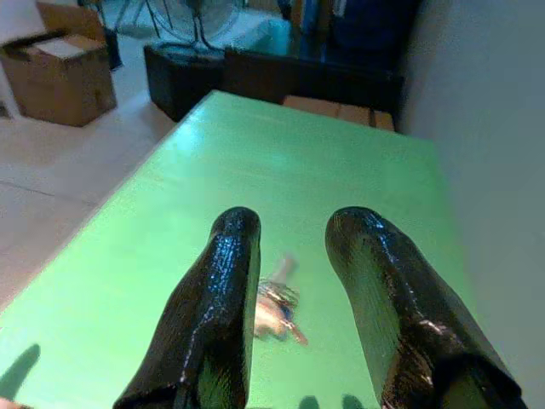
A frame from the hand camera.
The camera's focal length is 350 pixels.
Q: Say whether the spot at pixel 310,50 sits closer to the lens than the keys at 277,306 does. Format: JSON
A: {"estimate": false}
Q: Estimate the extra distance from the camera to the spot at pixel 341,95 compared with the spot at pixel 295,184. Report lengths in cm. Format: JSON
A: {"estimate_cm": 45.6}
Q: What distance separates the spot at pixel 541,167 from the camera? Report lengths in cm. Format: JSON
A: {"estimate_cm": 33.0}
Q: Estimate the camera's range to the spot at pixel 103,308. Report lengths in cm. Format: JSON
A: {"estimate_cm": 32.5}
